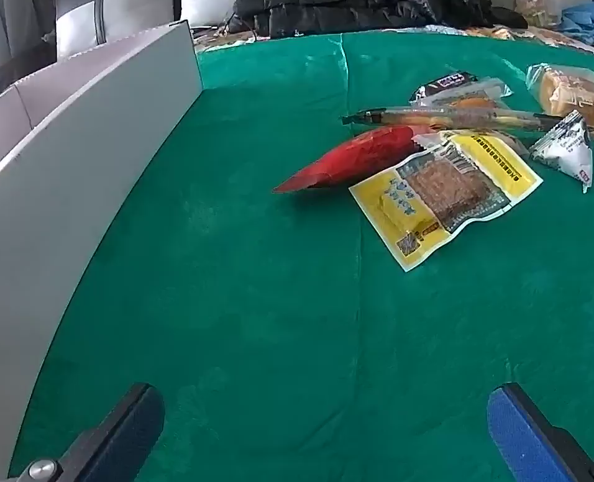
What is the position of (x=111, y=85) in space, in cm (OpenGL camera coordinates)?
(-15.2, 13.0, -27.0)

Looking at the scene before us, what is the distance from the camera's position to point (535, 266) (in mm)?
192

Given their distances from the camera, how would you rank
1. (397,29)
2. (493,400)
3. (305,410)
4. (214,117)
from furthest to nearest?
(397,29), (214,117), (305,410), (493,400)

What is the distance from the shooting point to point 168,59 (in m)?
0.36

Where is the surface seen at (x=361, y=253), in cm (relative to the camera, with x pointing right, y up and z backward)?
(3.7, -0.7, -21.8)

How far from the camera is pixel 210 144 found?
34.1 cm

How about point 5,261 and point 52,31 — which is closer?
point 5,261

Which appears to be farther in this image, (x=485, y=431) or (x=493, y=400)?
(x=485, y=431)

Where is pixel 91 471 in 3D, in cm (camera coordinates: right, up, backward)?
(-4.6, -4.8, -6.3)

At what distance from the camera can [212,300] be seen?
0.681 feet

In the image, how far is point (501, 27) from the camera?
868 millimetres

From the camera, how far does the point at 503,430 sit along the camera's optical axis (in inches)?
3.45

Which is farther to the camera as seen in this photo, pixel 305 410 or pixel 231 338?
pixel 231 338

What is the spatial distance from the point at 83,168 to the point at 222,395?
0.627 ft

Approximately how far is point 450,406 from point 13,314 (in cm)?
23.2

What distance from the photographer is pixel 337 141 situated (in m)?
0.31

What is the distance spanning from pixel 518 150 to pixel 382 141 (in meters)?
0.11

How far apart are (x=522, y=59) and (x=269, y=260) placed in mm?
520

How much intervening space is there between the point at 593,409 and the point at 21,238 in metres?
0.32

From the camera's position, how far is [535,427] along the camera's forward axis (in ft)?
0.24

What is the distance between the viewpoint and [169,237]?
0.829ft

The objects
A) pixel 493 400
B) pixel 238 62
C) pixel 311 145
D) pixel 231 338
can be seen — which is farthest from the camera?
pixel 238 62

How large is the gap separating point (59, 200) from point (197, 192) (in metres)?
0.11
